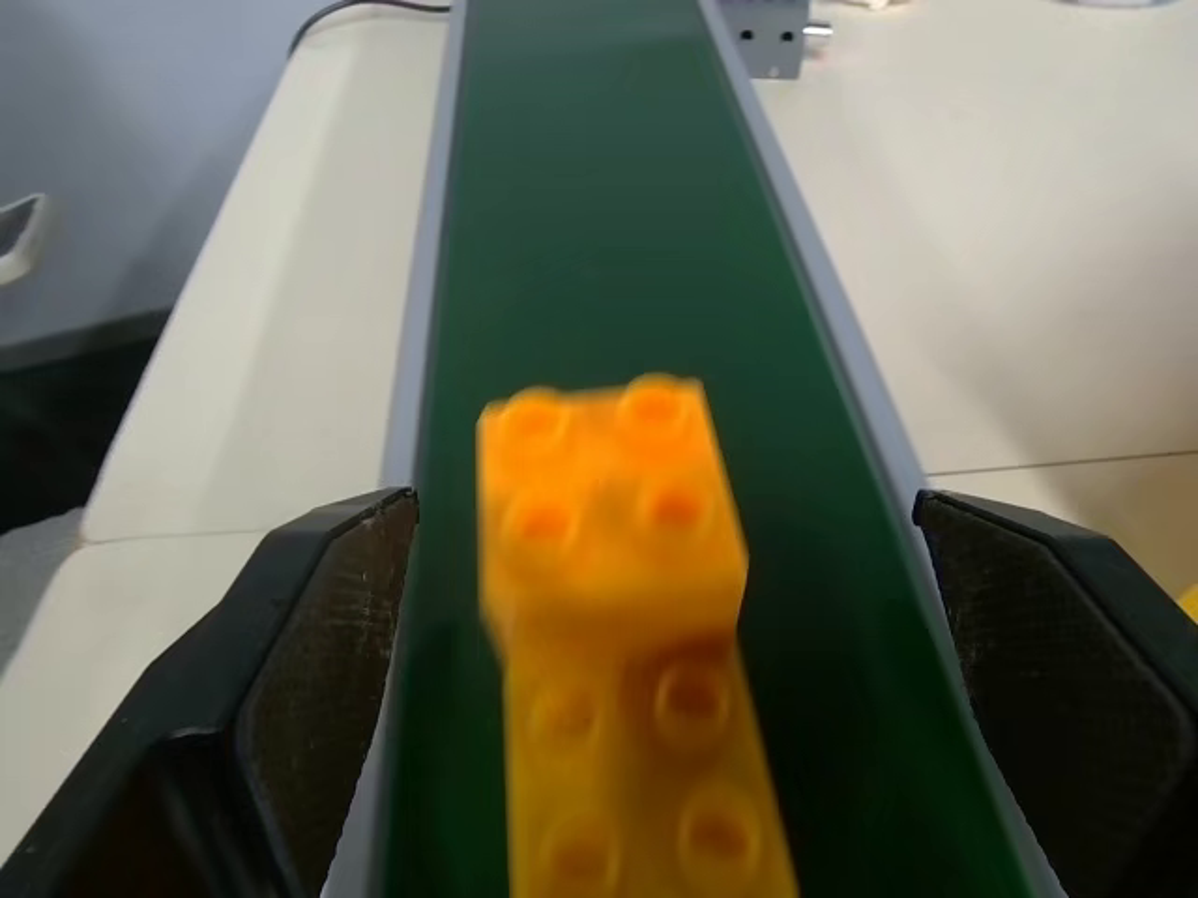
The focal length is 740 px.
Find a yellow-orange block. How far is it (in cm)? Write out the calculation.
Pixel: (609, 532)
Edges: (480, 531), (733, 503)
Size in the image = √((733 - 480)² + (531 - 503)²) = 255 px
Physical size ≈ 3.2 cm
Depth = focal length · physical size / size in the image = 740 · 3.2 / 255 = 9.3 cm
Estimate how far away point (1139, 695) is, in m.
0.060
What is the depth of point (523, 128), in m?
0.205
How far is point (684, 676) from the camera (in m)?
0.089
